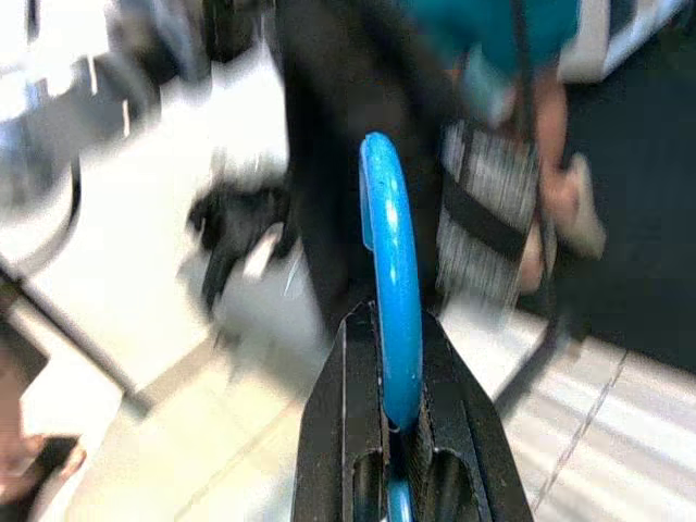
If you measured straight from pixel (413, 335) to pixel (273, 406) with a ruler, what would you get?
Around 105.3 cm, point to point.
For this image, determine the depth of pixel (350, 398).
About 7.1 cm.
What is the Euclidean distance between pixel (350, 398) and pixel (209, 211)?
Somewhere around 99.6 cm.
